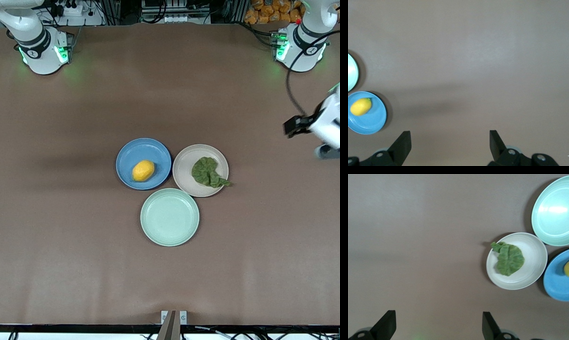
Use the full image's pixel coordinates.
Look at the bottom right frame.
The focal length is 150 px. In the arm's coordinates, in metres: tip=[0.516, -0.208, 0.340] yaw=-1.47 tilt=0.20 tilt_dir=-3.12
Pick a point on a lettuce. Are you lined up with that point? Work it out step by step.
Lettuce: pixel (509, 259)
Going straight down, the gripper lands at: (447, 251)
Gap right in the image ≈ 0.206 m
Gap up in the image ≈ -0.027 m
Image right, in the arm's axes = (cos(yaw), sin(yaw)) = (cos(-1.47), sin(-1.47)) = (0.101, -0.995)
Image up, in the arm's axes = (-sin(yaw), cos(yaw)) = (0.995, 0.101)
Move = gap right × image right + gap up × image up = 0.206 × (0.101, -0.995) + (-0.027) × (0.995, 0.101) = (-0.006, -0.208) m
Target = tip + move = (0.516, -0.208) + (-0.006, -0.208) = (0.510, -0.416) m
Distance to move = √((-0.006)² + (-0.208)²) = 0.208 m
Lined up (within 0.02 m)? 0.208 ≥ 0.02, so no
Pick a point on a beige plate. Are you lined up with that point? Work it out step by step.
Beige plate: pixel (533, 250)
Going straight down, the gripper lands at: (447, 251)
Gap right in the image ≈ 0.288 m
Gap up in the image ≈ 0.002 m
Image right, in the arm's axes = (cos(yaw), sin(yaw)) = (cos(-1.47), sin(-1.47)) = (0.101, -0.995)
Image up, in the arm's axes = (-sin(yaw), cos(yaw)) = (0.995, 0.101)
Move = gap right × image right + gap up × image up = 0.288 × (0.101, -0.995) + 0.002 × (0.995, 0.101) = (0.031, -0.286) m
Target = tip + move = (0.516, -0.208) + (0.031, -0.286) = (0.547, -0.494) m
Distance to move = √(0.031² + (-0.286)²) = 0.288 m
Lined up (within 0.02 m)? 0.288 ≥ 0.02, so no
